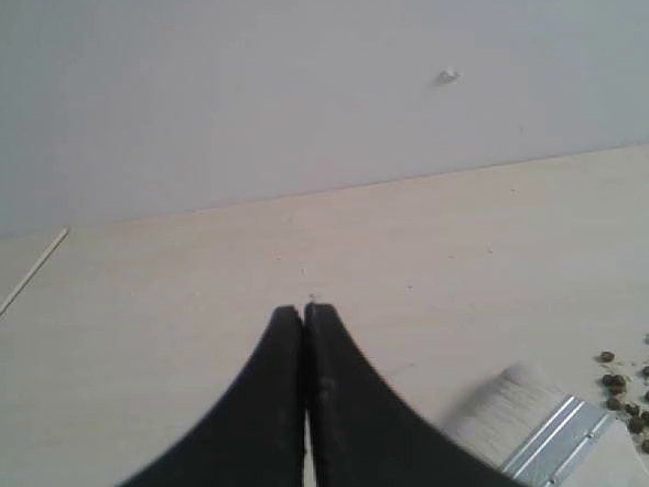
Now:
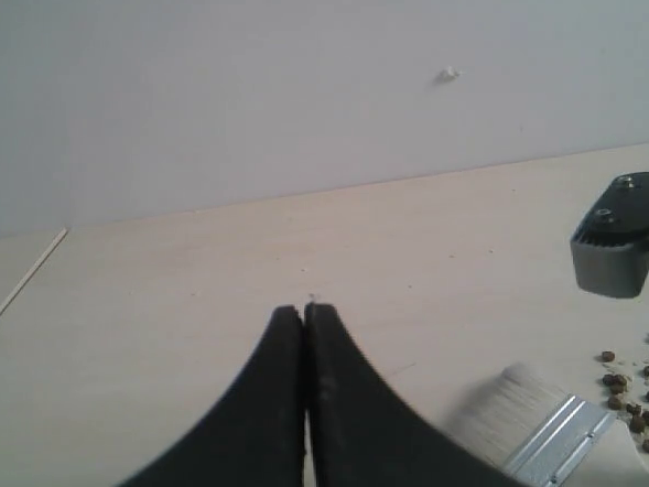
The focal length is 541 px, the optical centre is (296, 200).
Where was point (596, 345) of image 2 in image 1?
[595, 345]
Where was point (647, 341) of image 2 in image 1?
[646, 341]
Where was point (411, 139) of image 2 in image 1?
[411, 139]
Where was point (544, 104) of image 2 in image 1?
[545, 104]
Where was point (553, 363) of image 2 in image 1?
[552, 363]
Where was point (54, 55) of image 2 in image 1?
[54, 56]
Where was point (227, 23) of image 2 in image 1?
[227, 24]
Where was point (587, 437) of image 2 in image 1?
[586, 438]
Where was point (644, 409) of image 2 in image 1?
[643, 409]
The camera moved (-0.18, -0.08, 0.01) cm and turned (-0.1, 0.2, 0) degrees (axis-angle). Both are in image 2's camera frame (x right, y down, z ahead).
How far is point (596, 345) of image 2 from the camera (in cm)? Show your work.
Same point in image 1: (595, 345)
Lens distortion: small
With the camera's turn undone = (595, 345) rotated by (0.1, -0.2, 0) degrees = (592, 344)
Disparity in x = 592 − 596 = -4 px, too small to triangulate
Depth by eye ≈ 38.6 cm
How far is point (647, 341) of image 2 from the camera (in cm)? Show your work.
Same point in image 1: (646, 341)
Lens distortion: small
With the camera's turn undone = (646, 341) rotated by (0.1, -0.2, 0) degrees = (643, 340)
Disparity in x = 643 − 647 = -4 px, too small to triangulate
Depth by eye ≈ 38.1 cm
